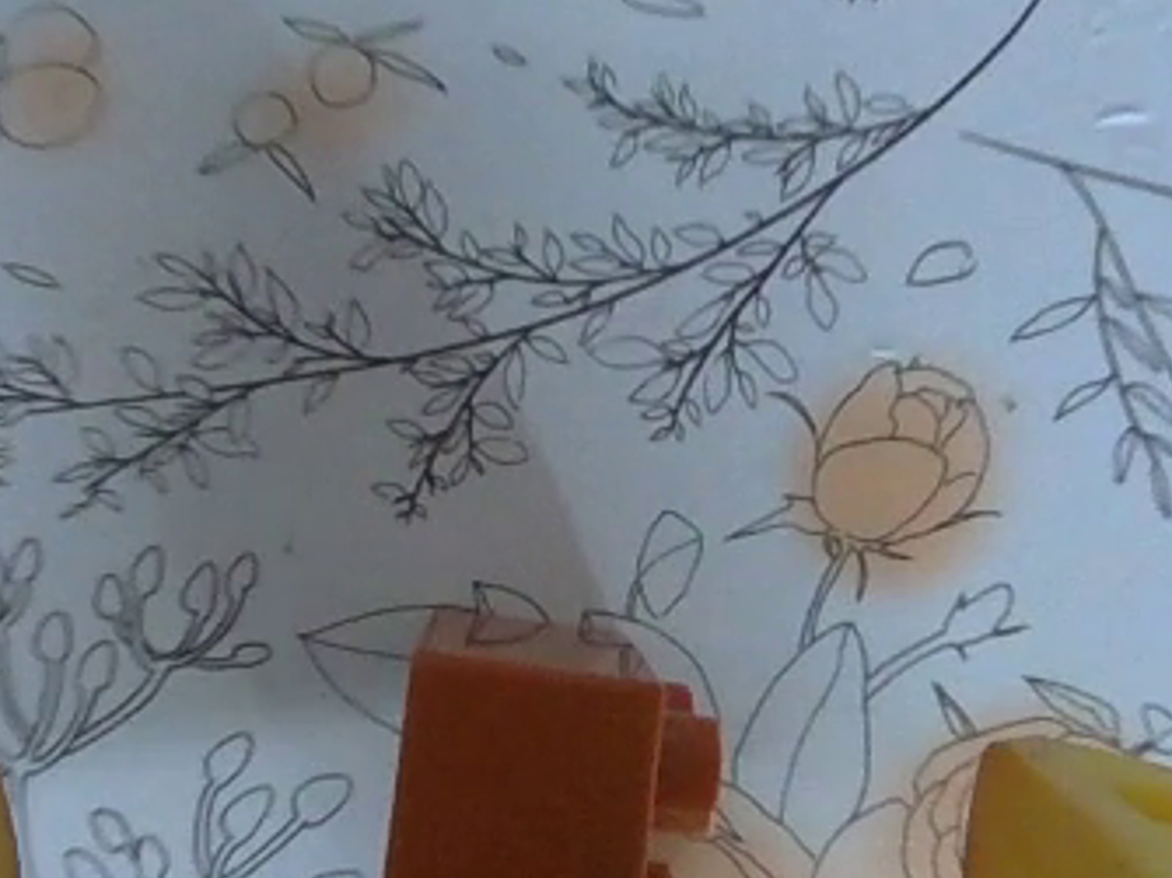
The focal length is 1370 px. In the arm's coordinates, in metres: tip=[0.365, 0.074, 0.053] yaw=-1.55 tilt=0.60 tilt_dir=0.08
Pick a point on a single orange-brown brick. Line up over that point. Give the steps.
Single orange-brown brick: at (519, 858)
Where the gripper would land: (495, 797)
Gap right in the image ≈ 0.002 m
Gap up in the image ≈ -0.004 m
Image right, in the arm's axes = (cos(yaw), sin(yaw)) = (cos(-1.55), sin(-1.55)) = (0.021, -1.000)
Image up, in the arm's axes = (-sin(yaw), cos(yaw)) = (1.000, 0.021)
Move = gap right × image right + gap up × image up = 0.002 × (0.021, -1.000) + (-0.004) × (1.000, 0.021) = (-0.004, -0.002) m
Target = tip + move = (0.365, 0.074) + (-0.004, -0.002) = (0.361, 0.072) m
Distance to move = √((-0.004)² + (-0.002)²) = 0.004 m
Already lined up (within 0.02 m)? 0.004 < 0.02, so yes
